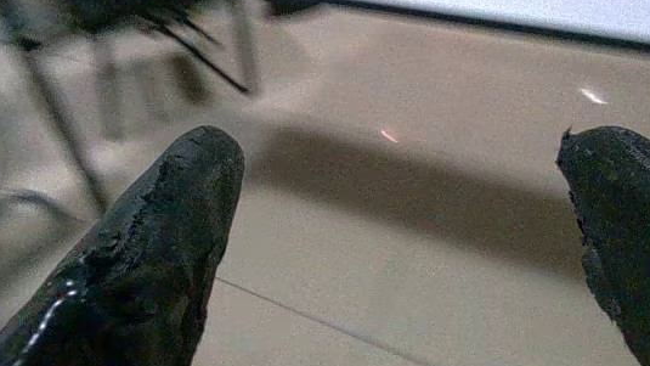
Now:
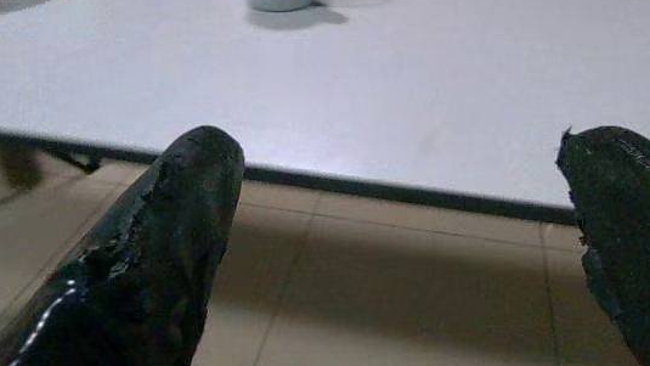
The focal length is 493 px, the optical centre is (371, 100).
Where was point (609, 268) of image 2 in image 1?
on the gripper
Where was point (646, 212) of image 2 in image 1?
on the gripper
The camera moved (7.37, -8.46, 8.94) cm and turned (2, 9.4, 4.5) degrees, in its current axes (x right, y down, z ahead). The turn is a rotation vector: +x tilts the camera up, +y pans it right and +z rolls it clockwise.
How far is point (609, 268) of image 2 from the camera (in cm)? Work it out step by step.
Match in image 1: it moves with the camera, so can't triangulate
Estimated depth: about 8.3 cm
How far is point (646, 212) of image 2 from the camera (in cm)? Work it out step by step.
Match in image 1: it moves with the camera, so can't triangulate
Estimated depth: about 7.3 cm
